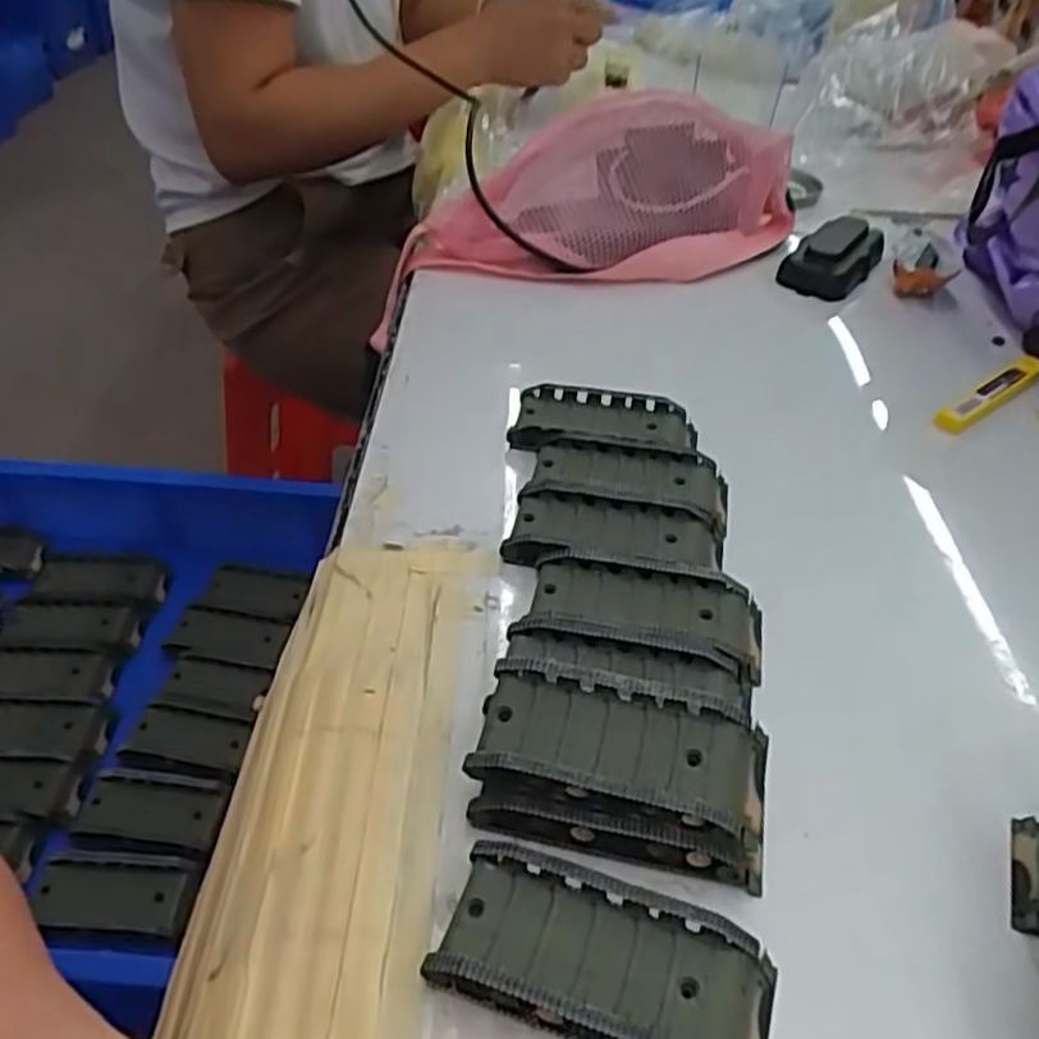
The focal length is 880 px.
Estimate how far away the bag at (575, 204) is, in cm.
63.4
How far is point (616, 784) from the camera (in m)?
0.282
